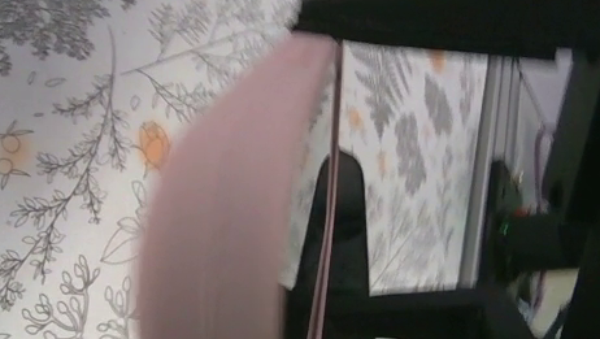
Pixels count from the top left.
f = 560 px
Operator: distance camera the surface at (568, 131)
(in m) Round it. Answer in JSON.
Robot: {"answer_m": 0.16}
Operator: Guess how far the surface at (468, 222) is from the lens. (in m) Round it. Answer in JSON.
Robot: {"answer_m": 0.54}
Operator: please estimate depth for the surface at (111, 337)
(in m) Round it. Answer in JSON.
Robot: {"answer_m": 0.22}
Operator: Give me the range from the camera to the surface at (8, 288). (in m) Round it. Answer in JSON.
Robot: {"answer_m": 0.19}
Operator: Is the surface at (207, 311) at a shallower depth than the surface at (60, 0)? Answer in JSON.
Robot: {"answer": true}
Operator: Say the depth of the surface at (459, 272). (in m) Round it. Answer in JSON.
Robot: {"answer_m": 0.51}
